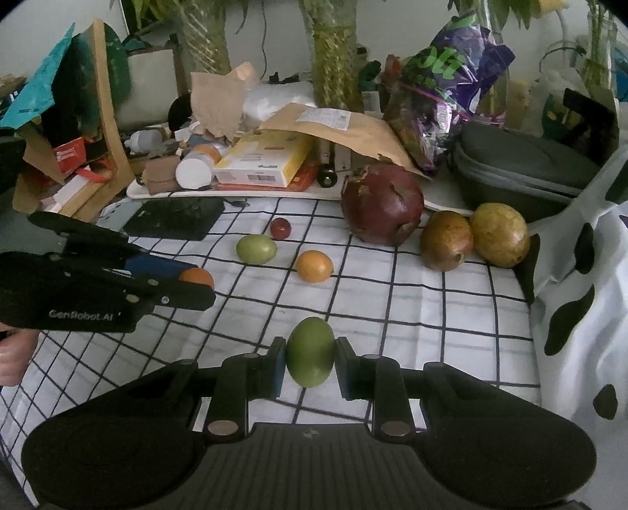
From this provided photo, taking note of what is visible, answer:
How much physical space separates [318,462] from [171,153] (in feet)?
1.442

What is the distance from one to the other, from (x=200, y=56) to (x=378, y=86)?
1.407 feet

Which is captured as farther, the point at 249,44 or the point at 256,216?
the point at 249,44

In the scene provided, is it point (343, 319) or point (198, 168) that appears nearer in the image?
point (343, 319)

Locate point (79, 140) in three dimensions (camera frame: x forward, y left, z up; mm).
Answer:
(585, 666, 383)

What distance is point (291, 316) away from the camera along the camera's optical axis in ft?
0.773

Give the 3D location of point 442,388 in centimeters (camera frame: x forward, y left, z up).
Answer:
(7.1, -3.7, -3.2)

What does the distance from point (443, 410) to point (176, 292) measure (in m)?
0.150

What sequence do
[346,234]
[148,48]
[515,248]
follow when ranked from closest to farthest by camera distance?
[515,248] → [346,234] → [148,48]

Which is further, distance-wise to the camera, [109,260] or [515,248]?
[515,248]

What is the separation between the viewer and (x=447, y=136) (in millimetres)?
282

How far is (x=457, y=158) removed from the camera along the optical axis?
0.864 ft

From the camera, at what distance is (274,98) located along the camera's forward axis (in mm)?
394

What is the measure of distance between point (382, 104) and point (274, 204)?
47.4cm

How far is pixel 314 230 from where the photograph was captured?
301mm

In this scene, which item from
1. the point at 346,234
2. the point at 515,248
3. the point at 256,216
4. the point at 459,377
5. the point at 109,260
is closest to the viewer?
the point at 459,377

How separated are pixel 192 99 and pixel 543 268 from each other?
0.463m

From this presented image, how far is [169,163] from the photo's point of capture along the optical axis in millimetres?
365

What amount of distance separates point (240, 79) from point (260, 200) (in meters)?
0.245

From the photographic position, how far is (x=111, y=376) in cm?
21.1

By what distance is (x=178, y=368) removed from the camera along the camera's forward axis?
87 millimetres

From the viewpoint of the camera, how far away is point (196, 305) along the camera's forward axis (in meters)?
0.176

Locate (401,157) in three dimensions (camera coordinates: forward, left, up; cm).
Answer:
(30.6, -10.4, 13.2)
